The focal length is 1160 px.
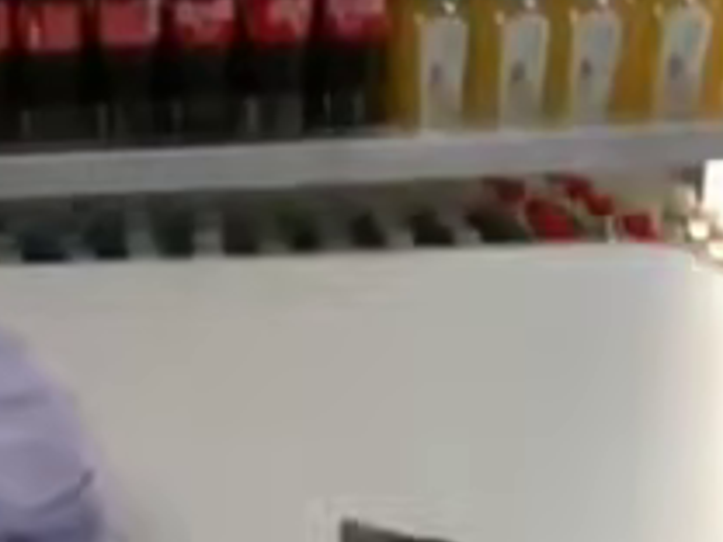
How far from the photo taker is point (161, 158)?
3.533 feet

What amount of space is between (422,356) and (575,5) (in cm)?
71.9

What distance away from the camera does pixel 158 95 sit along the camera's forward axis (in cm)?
109.9

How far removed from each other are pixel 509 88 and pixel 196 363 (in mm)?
734

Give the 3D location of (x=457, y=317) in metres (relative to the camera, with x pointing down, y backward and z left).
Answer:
(0.021, -0.525, -0.039)

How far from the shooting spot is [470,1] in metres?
1.128

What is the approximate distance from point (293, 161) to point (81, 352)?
64.7 centimetres

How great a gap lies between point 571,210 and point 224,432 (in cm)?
94.1

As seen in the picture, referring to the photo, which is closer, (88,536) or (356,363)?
(88,536)

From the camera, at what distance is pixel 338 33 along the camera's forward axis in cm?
110.2

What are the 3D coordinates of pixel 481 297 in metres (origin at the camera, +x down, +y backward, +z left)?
(0.012, -0.548, -0.051)

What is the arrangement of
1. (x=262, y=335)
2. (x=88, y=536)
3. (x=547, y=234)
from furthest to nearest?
1. (x=547, y=234)
2. (x=262, y=335)
3. (x=88, y=536)

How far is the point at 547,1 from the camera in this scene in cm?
113.6

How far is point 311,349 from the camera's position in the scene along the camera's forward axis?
49.2cm

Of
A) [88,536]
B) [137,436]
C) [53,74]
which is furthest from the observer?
[53,74]

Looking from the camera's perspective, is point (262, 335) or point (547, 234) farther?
point (547, 234)

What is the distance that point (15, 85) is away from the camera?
1062mm

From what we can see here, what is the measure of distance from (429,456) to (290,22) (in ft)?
2.433

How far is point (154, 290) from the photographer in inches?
21.35

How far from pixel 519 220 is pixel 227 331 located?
2.788 feet

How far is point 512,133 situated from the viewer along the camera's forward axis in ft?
3.759

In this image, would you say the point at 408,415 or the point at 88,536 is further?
the point at 408,415

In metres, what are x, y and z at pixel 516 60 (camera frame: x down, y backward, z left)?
(-0.194, -1.139, -0.136)
